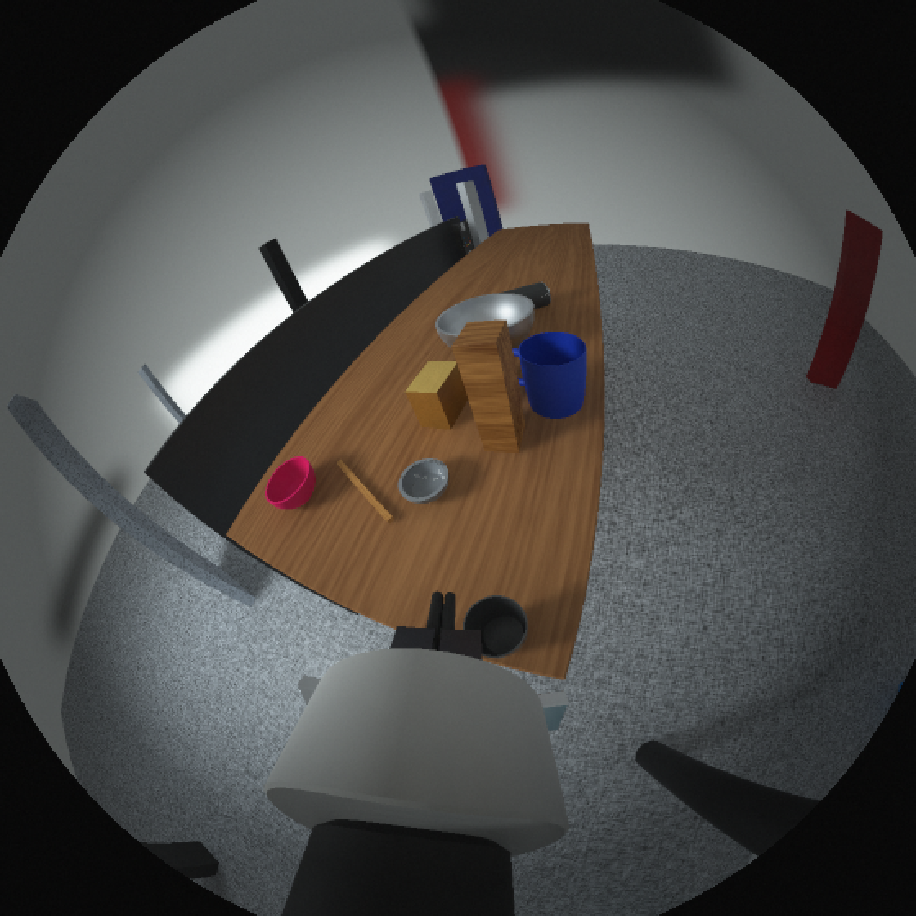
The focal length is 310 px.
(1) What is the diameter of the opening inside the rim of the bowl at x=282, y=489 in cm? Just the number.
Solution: 7.4
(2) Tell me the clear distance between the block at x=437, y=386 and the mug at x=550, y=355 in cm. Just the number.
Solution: 5.2
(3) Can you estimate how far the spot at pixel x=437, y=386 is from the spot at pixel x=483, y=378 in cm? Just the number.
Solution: 10.1
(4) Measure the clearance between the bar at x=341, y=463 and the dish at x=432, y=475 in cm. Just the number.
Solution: 2.5
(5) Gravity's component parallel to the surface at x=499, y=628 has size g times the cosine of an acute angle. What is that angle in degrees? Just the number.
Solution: 89
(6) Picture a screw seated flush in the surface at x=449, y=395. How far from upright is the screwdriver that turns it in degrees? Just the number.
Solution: 90
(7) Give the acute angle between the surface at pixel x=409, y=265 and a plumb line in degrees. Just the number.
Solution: 0
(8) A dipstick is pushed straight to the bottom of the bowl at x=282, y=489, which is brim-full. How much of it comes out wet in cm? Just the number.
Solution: 2.9
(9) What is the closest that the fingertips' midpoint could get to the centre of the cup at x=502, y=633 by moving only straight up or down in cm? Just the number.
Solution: 1.5
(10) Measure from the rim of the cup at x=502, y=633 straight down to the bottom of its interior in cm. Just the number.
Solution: 4.6
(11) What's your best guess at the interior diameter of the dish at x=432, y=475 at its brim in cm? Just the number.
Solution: 4.9
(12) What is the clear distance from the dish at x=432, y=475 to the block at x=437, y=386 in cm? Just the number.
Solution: 6.4
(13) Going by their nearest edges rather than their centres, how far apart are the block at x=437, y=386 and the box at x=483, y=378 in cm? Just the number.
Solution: 5.3
